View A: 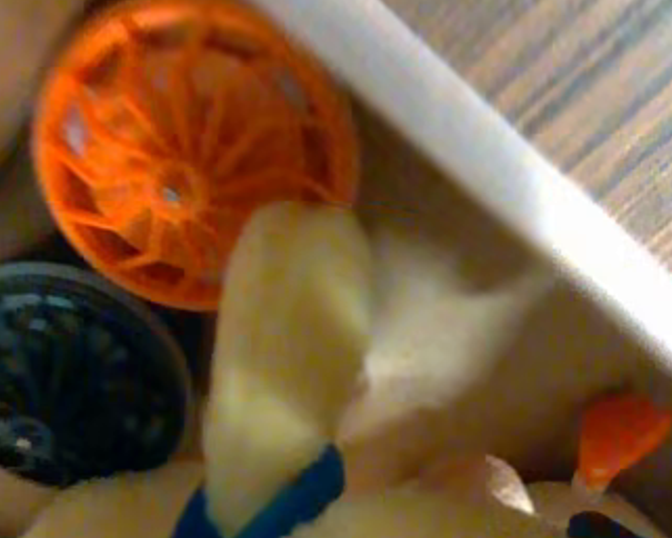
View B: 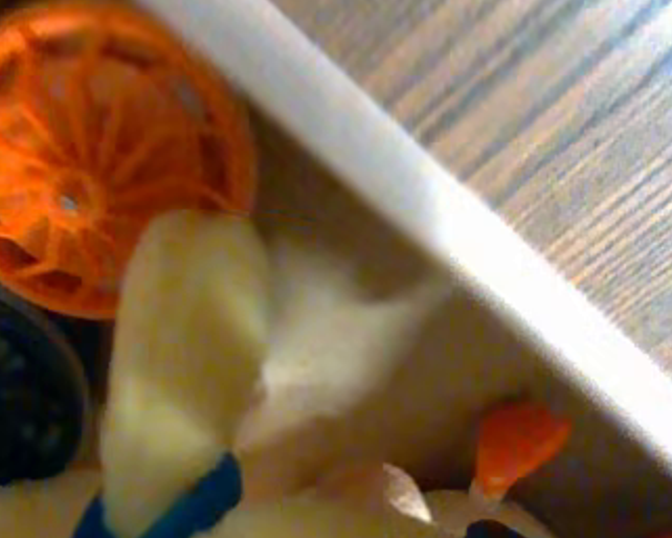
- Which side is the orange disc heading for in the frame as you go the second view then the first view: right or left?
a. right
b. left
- a
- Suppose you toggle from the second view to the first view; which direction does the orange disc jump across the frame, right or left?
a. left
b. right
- b
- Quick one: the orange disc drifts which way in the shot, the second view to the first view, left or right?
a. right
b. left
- a
